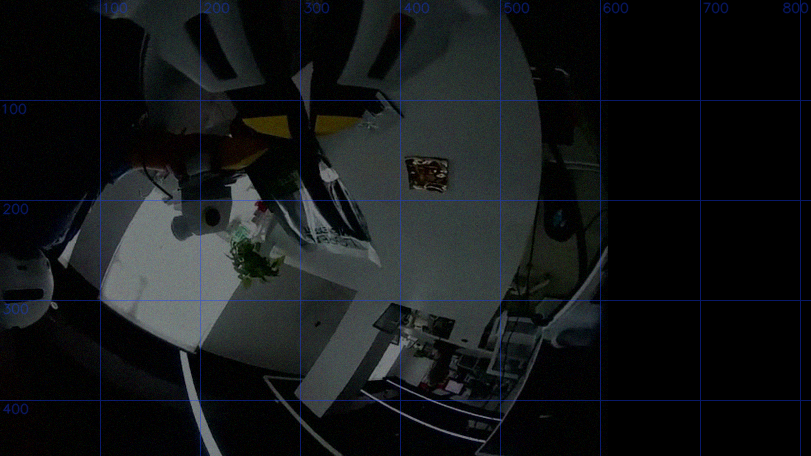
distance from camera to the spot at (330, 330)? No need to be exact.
3.7 meters, roughly.
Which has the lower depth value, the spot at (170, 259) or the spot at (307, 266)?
The spot at (307, 266) is in front.
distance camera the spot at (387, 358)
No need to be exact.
The spot at (387, 358) sits about 4.2 meters away.
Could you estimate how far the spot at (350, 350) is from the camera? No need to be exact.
Estimated at 2.6 meters.
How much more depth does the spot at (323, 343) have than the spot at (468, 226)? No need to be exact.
Depth difference is 3.4 meters.
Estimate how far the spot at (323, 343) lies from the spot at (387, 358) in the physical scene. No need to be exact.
approx 2.3 meters
